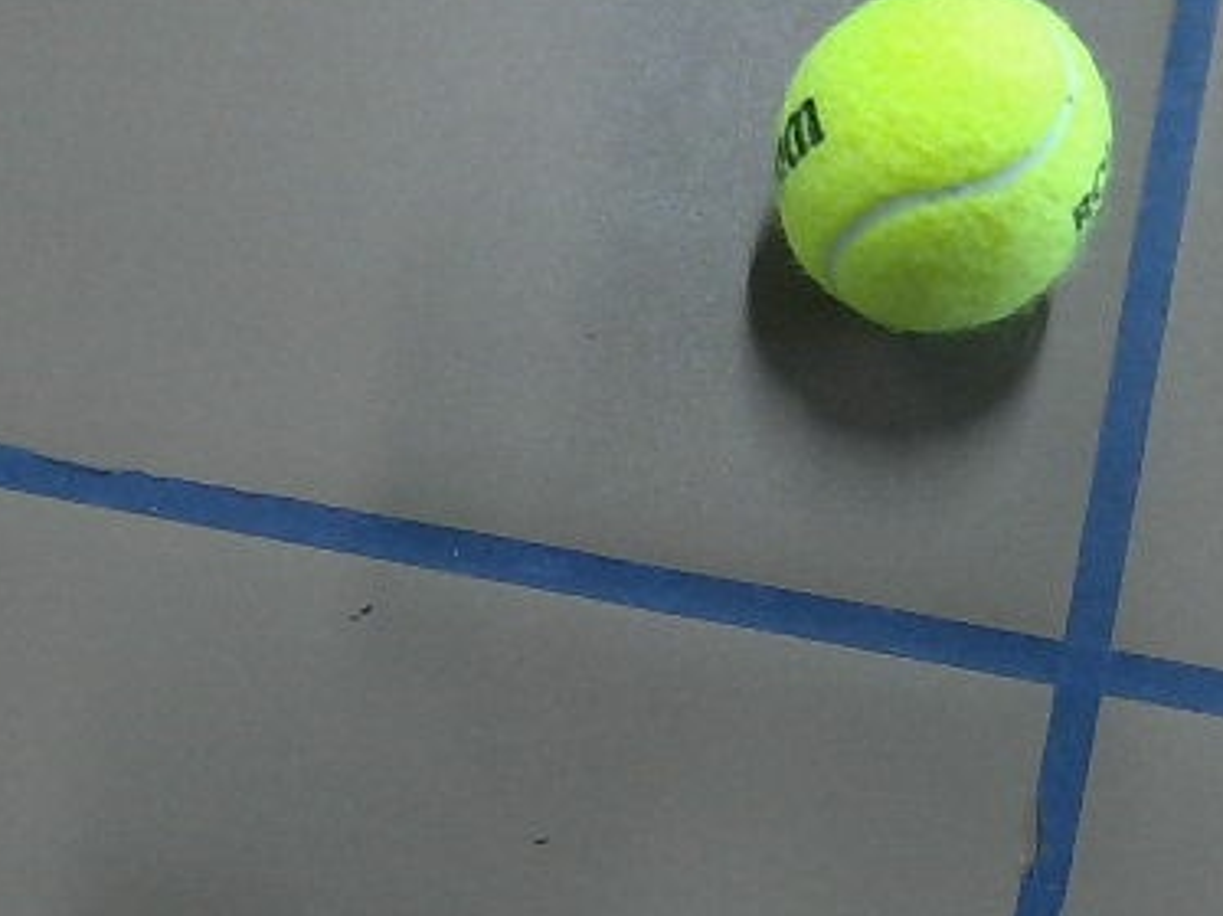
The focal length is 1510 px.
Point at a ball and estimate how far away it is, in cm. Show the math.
Pixel: (943, 125)
Opposite edges: (776, 155), (1106, 155)
Apparent size = 1106 − 776 = 330 px
Physical size ≈ 6.3 cm
Distance = focal length × physical size ÷ apparent size = 1510 × 6.3 ÷ 330 = 28.8 cm
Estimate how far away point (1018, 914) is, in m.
0.329
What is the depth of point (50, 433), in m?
0.348
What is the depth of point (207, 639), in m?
0.342
